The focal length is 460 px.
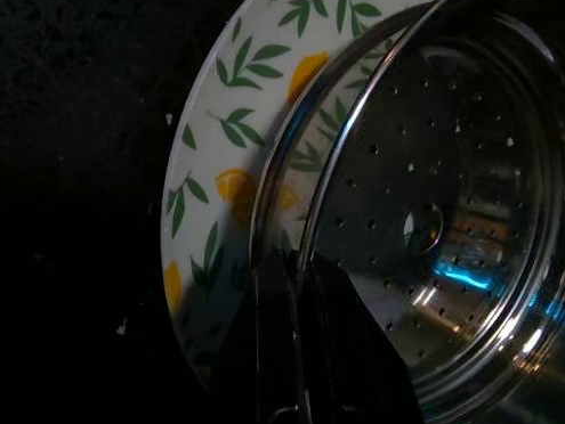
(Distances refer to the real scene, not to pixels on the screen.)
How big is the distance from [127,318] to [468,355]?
0.128 metres

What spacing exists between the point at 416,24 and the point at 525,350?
0.142 metres

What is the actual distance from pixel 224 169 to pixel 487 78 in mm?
95

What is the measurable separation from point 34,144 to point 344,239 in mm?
95

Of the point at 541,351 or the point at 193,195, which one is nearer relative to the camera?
the point at 193,195

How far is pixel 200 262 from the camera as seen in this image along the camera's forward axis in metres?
0.139

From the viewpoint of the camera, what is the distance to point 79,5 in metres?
0.115

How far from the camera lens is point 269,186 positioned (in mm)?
126

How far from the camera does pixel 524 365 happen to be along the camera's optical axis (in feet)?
0.590

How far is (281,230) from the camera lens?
125 mm

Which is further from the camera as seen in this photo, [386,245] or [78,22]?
[386,245]

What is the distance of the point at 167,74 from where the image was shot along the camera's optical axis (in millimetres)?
131

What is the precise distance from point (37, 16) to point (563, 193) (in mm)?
184

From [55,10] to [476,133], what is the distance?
14.2 centimetres

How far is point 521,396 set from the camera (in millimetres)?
175

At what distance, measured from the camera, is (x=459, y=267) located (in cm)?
18.3

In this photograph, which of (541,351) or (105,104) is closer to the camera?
(105,104)

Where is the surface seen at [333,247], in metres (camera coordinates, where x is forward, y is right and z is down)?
(0.150, 0.016, 0.012)

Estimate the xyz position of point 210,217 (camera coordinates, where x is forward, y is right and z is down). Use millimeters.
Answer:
(139, -22, 2)

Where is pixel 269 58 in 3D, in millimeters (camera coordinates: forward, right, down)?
(141, -4, -48)

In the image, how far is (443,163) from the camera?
17.0 cm
